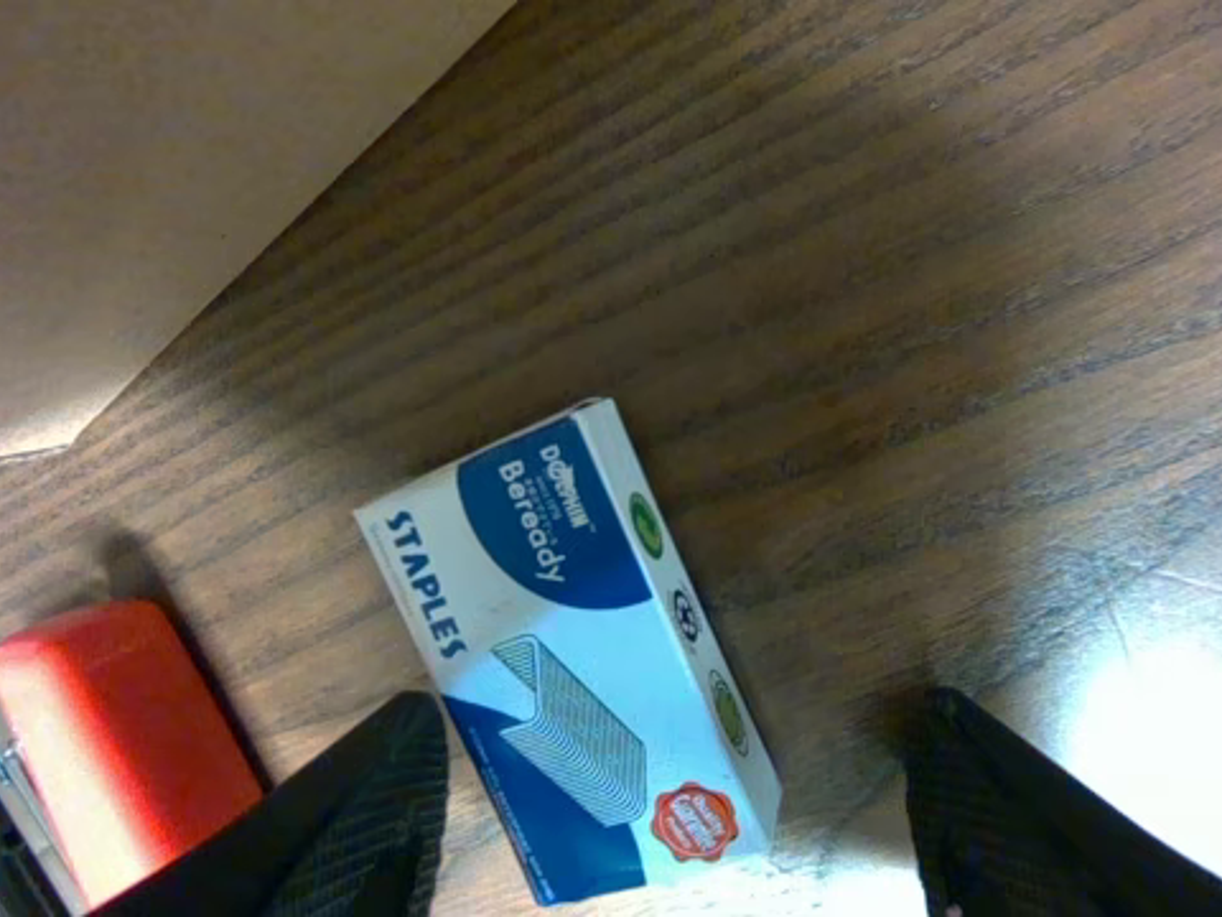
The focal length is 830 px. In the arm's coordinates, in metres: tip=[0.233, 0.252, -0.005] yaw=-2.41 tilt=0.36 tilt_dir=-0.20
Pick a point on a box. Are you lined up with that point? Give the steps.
Box: pixel (518, 543)
Spot straight below the gripper: (670, 758)
Gap right in the picture ≈ -0.016 m
Gap up in the picture ≈ 0.026 m
Picture right, in the arm's axes = (cos(yaw), sin(yaw)) = (cos(-2.41), sin(-2.41)) = (-0.744, -0.668)
Picture up, in the arm's axes = (-sin(yaw), cos(yaw)) = (0.668, -0.744)
Move = gap right * picture right + gap up * picture up = -0.016 * (-0.744, -0.668) + 0.026 * (0.668, -0.744) = (0.029, -0.009) m
Target = tip + move = (0.233, 0.252) + (0.029, -0.009) = (0.262, 0.243) m
Distance to move = sqrt(0.029^2 + (-0.009)^2) = 0.030 m
Lined up (within 0.02 m)? 0.030 >= 0.02, so no
